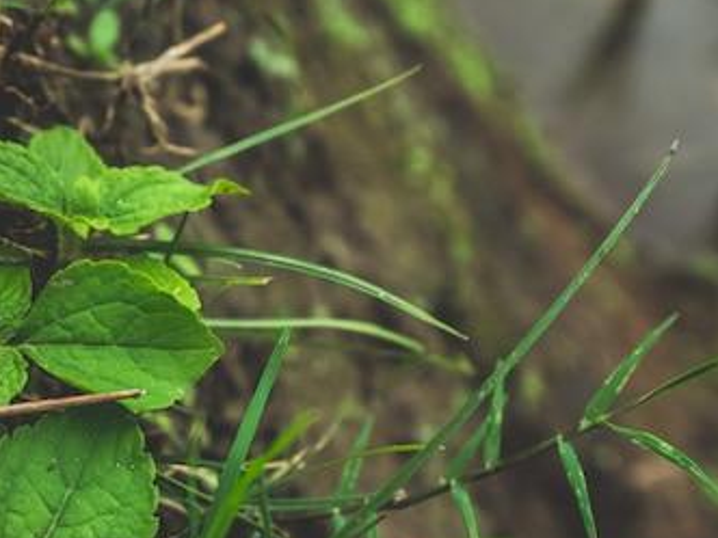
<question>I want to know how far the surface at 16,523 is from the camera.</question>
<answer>36.6 centimeters from the camera.</answer>
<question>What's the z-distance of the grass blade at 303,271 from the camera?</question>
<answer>41.0 centimeters or so.</answer>
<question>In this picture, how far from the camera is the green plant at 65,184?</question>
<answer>Its depth is about 41.8 centimeters.</answer>
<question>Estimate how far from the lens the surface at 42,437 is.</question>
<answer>Roughly 37.4 centimeters.</answer>
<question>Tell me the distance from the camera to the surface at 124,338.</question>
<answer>I'd estimate 38.9 centimeters.</answer>
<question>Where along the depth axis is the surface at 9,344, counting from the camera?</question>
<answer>39.1 centimeters or so.</answer>
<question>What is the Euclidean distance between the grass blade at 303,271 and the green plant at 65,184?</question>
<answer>~7.4 centimeters</answer>
